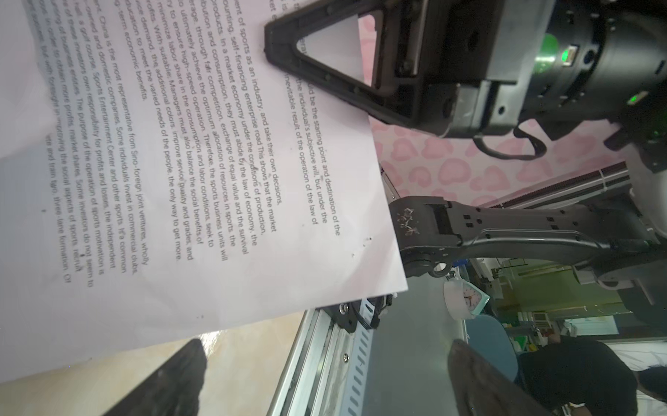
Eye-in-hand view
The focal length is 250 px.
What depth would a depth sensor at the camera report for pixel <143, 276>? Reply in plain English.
Pixel <143, 276> sits about 4.6 inches away.
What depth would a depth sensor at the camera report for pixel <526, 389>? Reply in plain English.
Pixel <526, 389> sits about 82.6 inches away.
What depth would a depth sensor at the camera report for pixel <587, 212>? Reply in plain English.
Pixel <587, 212> sits about 13.0 inches away.
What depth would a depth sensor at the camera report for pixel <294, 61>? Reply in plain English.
Pixel <294, 61> sits about 4.8 inches away.
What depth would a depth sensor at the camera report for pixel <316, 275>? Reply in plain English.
Pixel <316, 275> sits about 5.3 inches away.
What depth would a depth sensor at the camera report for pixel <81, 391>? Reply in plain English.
Pixel <81, 391> sits about 5.3 inches away.
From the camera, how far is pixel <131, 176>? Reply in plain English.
I'd say 4.5 inches.
